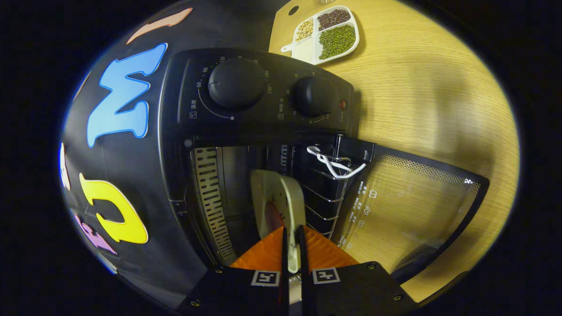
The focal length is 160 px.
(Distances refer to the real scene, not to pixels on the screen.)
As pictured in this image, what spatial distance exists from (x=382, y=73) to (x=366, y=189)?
0.157 m

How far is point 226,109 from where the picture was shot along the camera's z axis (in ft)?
0.294

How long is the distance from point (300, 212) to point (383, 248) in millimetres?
128

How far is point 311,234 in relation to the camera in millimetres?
116

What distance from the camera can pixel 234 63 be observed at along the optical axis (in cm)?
7.5

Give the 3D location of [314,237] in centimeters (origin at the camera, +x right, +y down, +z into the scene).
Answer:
(2.7, 7.5, 11.1)

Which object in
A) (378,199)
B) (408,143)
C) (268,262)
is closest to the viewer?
(268,262)

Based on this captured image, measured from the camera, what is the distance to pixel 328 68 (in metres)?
0.188

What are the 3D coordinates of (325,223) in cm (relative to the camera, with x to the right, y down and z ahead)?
(4.8, 8.0, 14.9)

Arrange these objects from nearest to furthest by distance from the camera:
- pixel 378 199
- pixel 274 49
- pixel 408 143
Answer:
pixel 408 143 < pixel 378 199 < pixel 274 49

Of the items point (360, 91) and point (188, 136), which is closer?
point (188, 136)

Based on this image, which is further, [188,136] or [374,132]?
[374,132]

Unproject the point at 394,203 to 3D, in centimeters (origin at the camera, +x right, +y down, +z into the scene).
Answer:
(12.1, 5.5, 12.6)

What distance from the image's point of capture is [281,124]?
11.3 cm

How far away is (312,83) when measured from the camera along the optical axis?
106 millimetres

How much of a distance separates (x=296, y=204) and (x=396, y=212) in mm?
112

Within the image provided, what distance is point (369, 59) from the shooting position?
0.126 metres

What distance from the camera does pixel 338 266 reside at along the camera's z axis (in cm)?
6.6

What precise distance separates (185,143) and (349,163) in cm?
12.9

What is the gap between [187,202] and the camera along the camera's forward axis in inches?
3.67

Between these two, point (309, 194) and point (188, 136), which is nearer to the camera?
point (188, 136)

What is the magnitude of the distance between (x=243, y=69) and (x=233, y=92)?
0.019 meters

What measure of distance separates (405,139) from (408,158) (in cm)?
2.2
